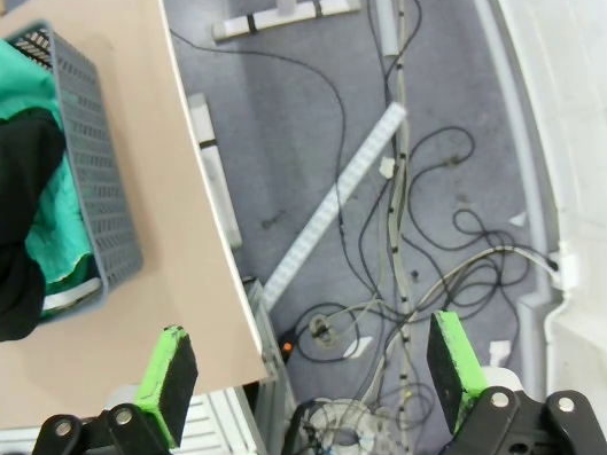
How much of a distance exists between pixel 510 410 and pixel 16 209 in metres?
0.354

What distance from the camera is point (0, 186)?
271 millimetres

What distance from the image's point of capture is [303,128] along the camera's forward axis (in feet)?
4.434

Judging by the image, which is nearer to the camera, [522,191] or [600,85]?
[600,85]

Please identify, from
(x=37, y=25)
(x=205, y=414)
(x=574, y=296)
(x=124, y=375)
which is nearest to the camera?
(x=37, y=25)

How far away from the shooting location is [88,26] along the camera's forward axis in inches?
17.68

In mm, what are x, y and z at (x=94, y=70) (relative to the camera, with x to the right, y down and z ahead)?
(-257, -193, 445)

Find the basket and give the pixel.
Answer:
(93,185)

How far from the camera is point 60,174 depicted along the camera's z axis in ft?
1.098

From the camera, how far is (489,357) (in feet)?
4.644

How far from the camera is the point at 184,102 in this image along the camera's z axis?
46.2cm

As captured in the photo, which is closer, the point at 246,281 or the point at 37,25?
the point at 37,25

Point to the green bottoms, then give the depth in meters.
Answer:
[0,86], 0.332 meters

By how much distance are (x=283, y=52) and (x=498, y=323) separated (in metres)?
1.234

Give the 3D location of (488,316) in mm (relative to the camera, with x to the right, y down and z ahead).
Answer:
(672, 324, 1401)

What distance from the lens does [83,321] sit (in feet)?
1.575

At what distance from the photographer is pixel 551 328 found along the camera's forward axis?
1.288 metres

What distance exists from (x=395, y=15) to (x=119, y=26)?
3.727ft

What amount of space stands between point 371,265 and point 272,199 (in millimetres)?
391
